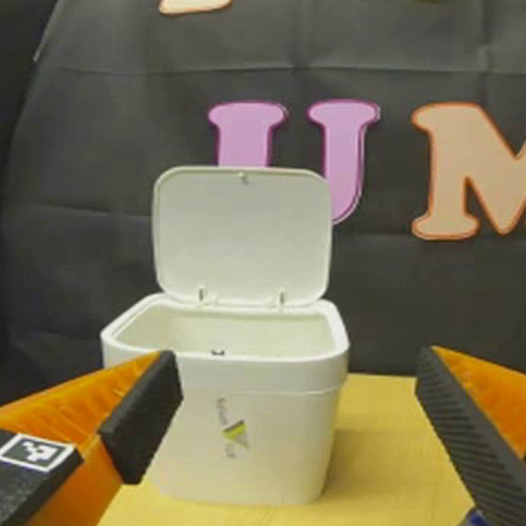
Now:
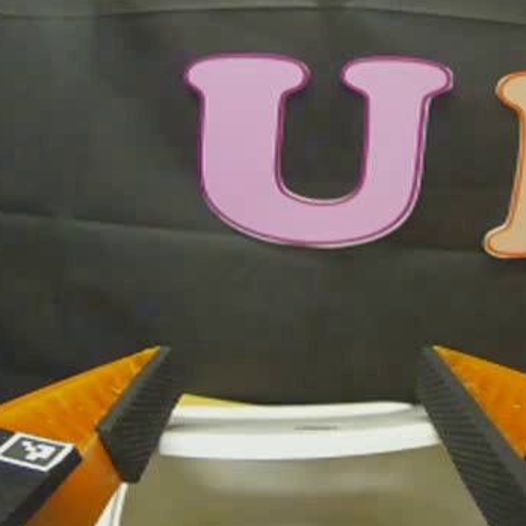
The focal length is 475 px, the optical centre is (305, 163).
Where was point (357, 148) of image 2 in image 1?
[319, 163]
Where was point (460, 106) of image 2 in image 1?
[390, 131]
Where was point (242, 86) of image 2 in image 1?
[244, 122]
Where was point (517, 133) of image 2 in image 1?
[429, 149]
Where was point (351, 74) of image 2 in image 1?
[314, 112]
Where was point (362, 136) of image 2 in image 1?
[321, 155]
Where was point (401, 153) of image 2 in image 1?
[347, 166]
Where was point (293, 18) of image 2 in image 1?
[277, 76]
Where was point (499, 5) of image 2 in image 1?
[418, 59]
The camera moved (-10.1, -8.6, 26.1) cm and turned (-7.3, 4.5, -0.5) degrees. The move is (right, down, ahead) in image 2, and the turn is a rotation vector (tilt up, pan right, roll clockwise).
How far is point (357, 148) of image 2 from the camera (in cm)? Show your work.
In image 1: (319, 163)
Lens distortion: small
With the camera's turn undone = (319, 163) rotated by (7.3, -4.5, 0.5) degrees = (282, 102)
Parallax in x = 282 − 357 = -75 px
Pixels from centre = 282 − 305 = -23 px
Depth = (focal length × move right − pixels from centre × move ahead) ÷ parallax = (475 × (-10.1) − (-23) × 26.1) ÷ (-75) = (-4797.5 − (-600.3)) ÷ (-75) = -4197.2 ÷ (-75) = 56.0 cm
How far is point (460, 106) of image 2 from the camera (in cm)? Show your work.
In image 1: (390, 131)
Lens distortion: too large to triangulate
Estimated depth ≈ 53.7 cm
